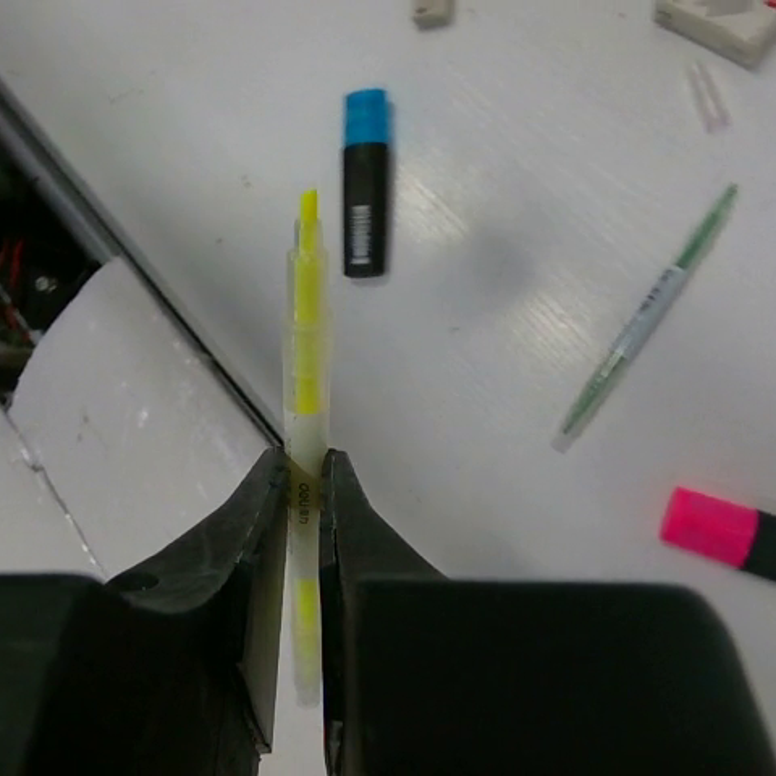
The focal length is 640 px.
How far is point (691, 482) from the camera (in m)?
0.288
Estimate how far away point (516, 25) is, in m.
0.338
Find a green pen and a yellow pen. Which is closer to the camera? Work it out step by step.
Green pen: at (670, 283), depth ≈ 29.5 cm
Yellow pen: at (307, 330), depth ≈ 12.7 cm
Comparison: 12.7 < 29.5
Closer to the camera: yellow pen
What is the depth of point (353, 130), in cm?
35.5
